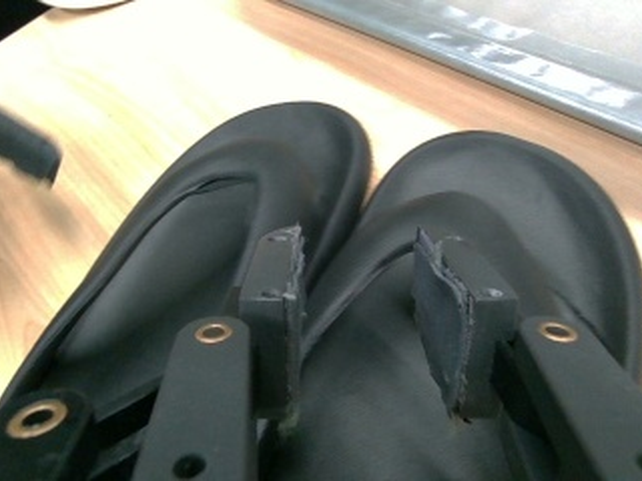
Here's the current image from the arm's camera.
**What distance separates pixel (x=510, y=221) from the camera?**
189 mm

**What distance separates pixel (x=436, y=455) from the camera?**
142 mm

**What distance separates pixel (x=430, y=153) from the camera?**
214 mm

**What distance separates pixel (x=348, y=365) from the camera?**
165 mm

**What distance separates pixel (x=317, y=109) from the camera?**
241 mm

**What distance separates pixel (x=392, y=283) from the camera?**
177 mm

